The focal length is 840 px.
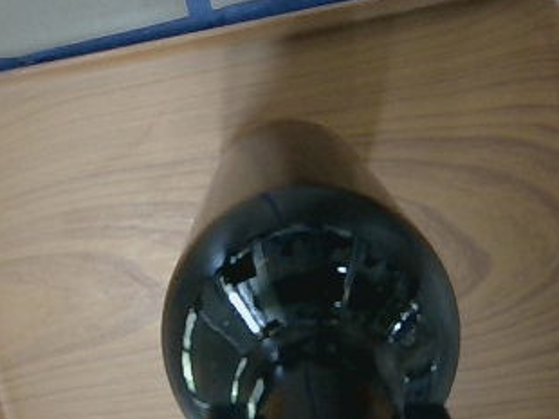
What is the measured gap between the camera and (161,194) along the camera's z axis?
0.382 m

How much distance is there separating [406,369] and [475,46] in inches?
8.18

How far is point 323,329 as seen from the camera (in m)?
0.180

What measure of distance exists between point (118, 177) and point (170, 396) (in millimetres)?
112

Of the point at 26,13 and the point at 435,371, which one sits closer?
the point at 435,371

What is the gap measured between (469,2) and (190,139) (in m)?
0.136

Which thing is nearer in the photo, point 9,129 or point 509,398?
point 9,129

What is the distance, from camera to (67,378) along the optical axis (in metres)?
0.409

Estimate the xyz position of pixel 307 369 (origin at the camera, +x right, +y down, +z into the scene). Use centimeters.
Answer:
(0.5, 3.1, 16.4)

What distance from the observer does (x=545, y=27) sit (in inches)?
14.06

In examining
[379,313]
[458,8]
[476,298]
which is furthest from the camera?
[476,298]

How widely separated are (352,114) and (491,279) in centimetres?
10.1

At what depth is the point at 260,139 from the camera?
32.8 cm

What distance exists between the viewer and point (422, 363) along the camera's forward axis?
0.196m

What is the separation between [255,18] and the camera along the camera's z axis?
14.16 inches

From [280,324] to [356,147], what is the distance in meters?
0.198

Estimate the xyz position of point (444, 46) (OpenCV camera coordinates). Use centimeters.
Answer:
(7.1, -7.1, 36.0)

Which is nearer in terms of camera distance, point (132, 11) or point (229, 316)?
point (229, 316)

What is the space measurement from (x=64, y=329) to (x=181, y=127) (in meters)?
0.115

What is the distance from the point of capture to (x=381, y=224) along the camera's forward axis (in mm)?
200

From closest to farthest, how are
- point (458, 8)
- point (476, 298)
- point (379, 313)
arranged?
point (379, 313) < point (458, 8) < point (476, 298)

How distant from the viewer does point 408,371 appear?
192 millimetres

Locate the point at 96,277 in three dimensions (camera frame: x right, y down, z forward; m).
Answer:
(-0.086, 0.032, 0.393)
